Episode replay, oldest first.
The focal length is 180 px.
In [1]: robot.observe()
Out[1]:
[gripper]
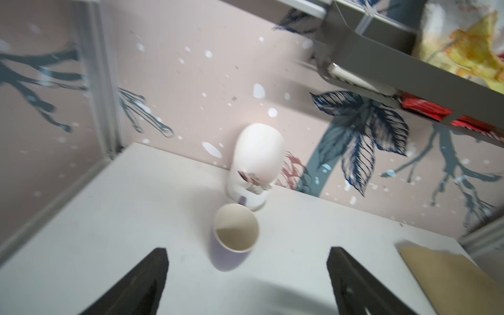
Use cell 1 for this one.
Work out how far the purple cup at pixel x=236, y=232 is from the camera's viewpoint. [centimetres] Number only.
35
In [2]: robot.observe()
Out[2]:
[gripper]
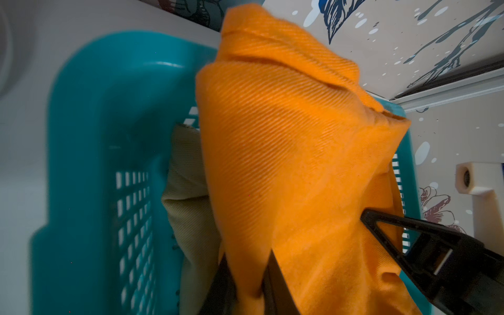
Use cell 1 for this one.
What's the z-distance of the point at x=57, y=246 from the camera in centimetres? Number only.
29
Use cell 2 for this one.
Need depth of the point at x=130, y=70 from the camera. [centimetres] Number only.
7
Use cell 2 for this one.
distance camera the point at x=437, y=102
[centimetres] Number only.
50
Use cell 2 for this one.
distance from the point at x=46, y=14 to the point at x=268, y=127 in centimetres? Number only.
19
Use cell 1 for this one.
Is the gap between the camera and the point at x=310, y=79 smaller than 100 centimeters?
yes
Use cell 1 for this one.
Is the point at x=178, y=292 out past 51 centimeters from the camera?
no
